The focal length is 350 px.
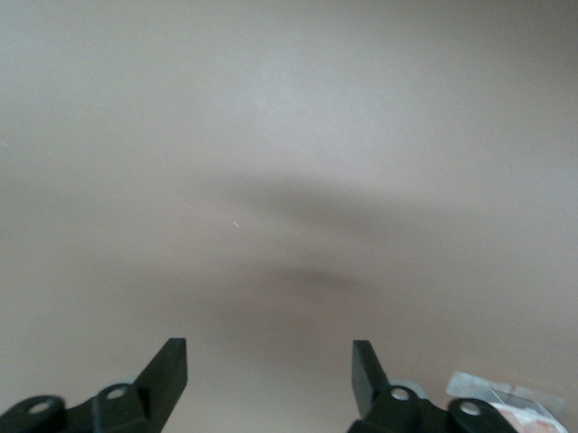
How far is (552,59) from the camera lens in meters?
0.34

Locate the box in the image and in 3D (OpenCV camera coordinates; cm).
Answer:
(506, 397), at (24.5, 20.3, 39.7)

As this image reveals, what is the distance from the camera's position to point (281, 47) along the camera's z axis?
1.150ft

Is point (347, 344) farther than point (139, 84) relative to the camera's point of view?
Yes

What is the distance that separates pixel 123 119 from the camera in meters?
0.38

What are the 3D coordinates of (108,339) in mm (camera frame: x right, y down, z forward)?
(-228, 149, 433)

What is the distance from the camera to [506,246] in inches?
14.72

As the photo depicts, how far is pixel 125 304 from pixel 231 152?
22.6 centimetres

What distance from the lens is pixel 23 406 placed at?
101mm

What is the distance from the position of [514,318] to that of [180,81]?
0.45 meters

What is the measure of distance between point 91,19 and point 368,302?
0.42 metres

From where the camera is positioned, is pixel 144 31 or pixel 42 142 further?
pixel 42 142

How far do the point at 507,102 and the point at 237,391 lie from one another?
44.2 centimetres

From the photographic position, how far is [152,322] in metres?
0.42

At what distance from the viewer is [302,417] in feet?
1.42

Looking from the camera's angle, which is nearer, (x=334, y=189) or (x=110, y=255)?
(x=334, y=189)

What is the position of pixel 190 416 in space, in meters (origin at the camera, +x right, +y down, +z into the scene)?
(-0.131, 0.252, 0.446)

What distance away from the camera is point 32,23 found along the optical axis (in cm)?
36.4
